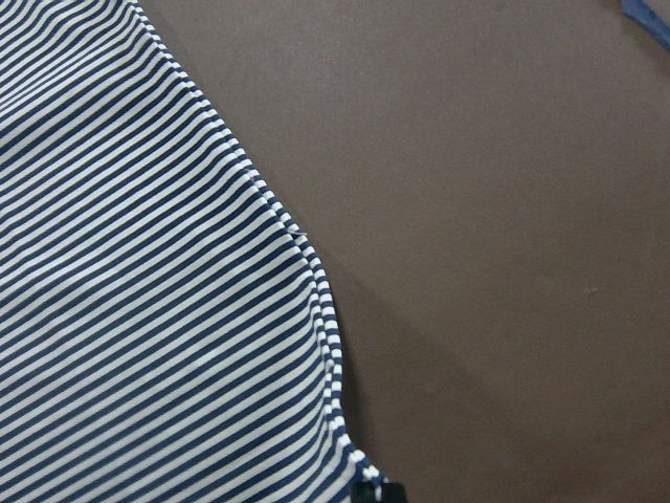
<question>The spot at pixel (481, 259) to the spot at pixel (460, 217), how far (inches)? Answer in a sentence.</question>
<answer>The real-world distance between the spot at pixel (481, 259) and the spot at pixel (460, 217) is approximately 0.8 in.</answer>
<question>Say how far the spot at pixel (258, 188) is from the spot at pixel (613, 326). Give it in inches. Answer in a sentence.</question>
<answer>Measured in 3D, the distance from the spot at pixel (258, 188) to the spot at pixel (613, 326) is 6.2 in.</answer>
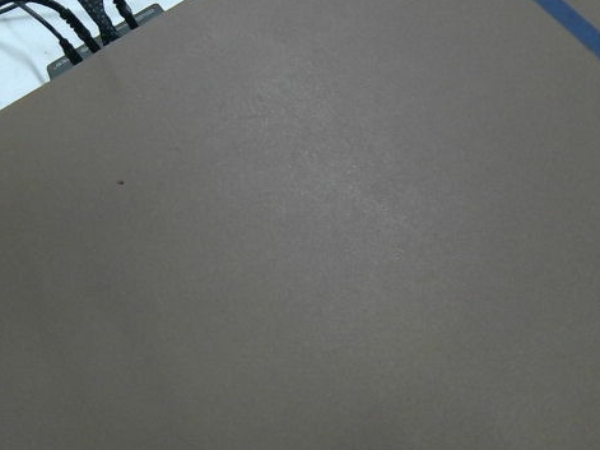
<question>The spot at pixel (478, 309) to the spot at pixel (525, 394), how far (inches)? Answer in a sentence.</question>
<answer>The real-world distance between the spot at pixel (478, 309) and the spot at pixel (525, 394) is approximately 1.4 in.</answer>
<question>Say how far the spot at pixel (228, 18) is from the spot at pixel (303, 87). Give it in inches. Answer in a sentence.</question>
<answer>Measured in 3D, the distance from the spot at pixel (228, 18) to the spot at pixel (303, 87) is 2.4 in.</answer>
